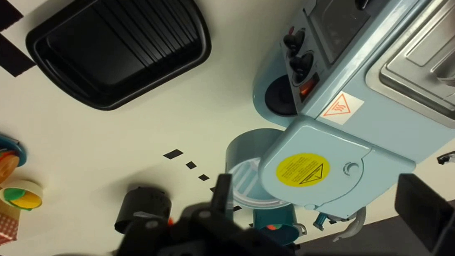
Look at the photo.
Teleop here, how wide is the yellow round sticker located at (303, 170) so I can set the jaws?
A. 13.6 cm
B. 29.1 cm
C. 6.3 cm
Answer: C.
distance from camera to the yellow round sticker located at (303, 170)?
A. 36.6 cm
B. 24.6 cm
Answer: A.
